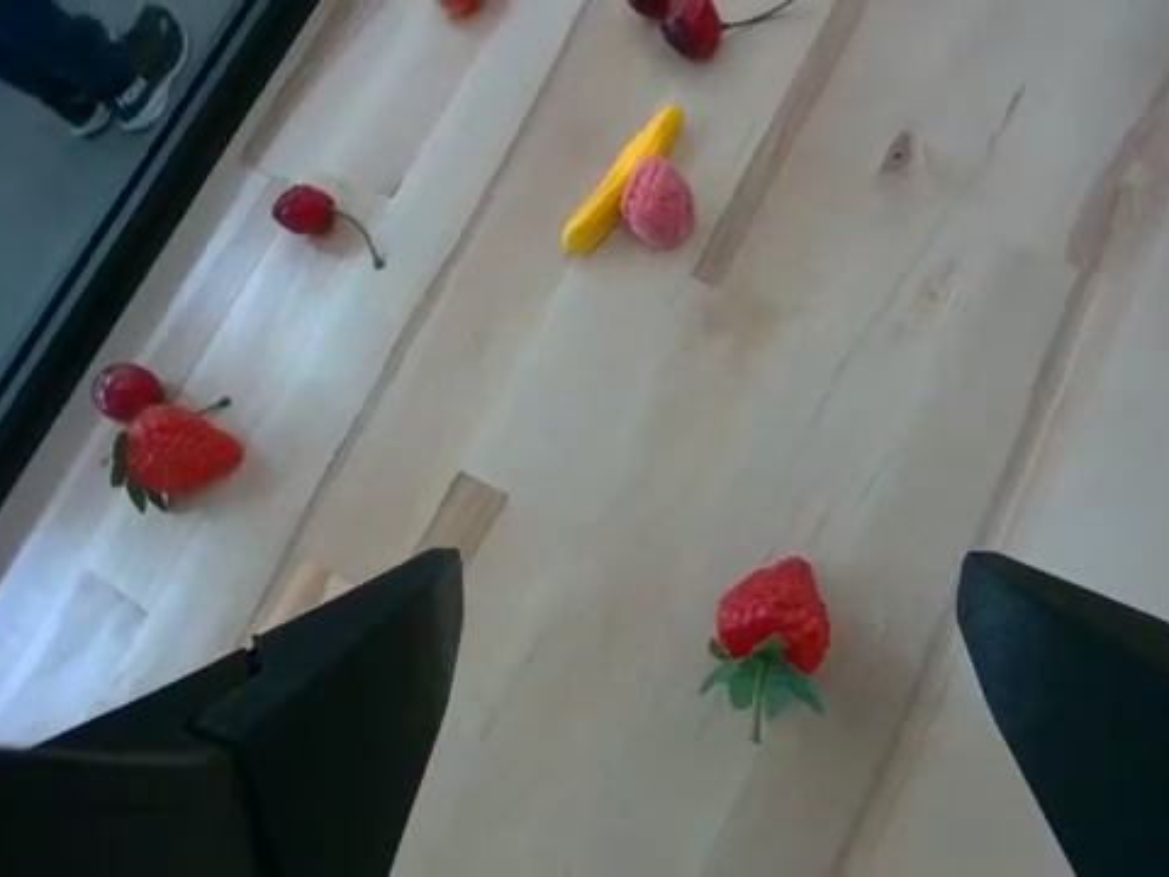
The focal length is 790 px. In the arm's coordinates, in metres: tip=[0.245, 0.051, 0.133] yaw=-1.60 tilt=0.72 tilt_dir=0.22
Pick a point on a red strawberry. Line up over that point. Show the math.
Red strawberry: at (775, 619)
Spot straight below the gripper: (768, 656)
Gap right in the picture ≈ 0.002 m
Gap up in the picture ≈ 0.009 m
Picture right, in the arm's axes = (cos(yaw), sin(yaw)) = (cos(-1.60), sin(-1.60)) = (-0.029, -1.000)
Picture up, in the arm's axes = (-sin(yaw), cos(yaw)) = (1.000, -0.029)
Move = gap right × picture right + gap up × picture up = 0.002 × (-0.029, -1.000) + 0.009 × (1.000, -0.029) = (0.009, -0.002) m
Target = tip + move = (0.245, 0.051) + (0.009, -0.002) = (0.254, 0.049) m
Length of the move = √(0.009² + (-0.002)²) = 0.009 m
Lined up to begin with (within 0.02 m)? 0.009 < 0.02, so yes
